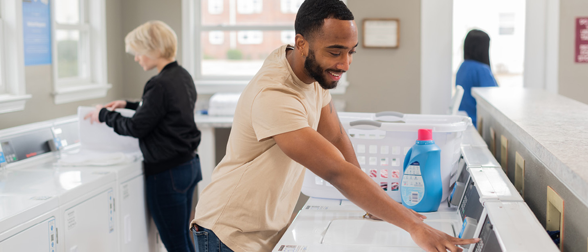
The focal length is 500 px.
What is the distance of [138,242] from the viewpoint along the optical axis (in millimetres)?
2760

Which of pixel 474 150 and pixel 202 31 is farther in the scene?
pixel 202 31

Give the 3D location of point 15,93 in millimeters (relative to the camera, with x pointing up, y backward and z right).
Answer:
(171, -2666, -1485)

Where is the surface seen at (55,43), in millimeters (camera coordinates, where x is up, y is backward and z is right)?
(491, -2994, -1430)

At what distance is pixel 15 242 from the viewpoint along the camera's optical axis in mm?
1737

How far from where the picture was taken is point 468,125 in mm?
1824

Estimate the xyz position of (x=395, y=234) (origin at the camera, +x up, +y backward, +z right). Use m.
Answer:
(-0.31, -1.45, 0.29)

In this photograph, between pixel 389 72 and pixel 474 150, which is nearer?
pixel 474 150

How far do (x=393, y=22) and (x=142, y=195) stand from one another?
2.27 meters

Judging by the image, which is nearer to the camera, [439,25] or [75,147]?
[75,147]

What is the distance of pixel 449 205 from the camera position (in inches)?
67.3

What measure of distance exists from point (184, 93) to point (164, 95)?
111 mm

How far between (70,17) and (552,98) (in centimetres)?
297

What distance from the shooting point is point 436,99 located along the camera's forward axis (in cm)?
403

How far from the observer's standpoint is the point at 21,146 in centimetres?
253

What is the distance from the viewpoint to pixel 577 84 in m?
3.89

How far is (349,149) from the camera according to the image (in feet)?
5.30

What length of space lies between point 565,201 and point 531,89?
186 centimetres

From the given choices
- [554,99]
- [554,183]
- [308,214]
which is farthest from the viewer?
[554,99]

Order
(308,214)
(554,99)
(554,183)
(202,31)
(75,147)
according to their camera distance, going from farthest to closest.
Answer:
(202,31), (75,147), (554,99), (308,214), (554,183)

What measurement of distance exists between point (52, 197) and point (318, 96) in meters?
1.21

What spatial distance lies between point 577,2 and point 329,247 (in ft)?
11.3

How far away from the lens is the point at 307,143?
118cm
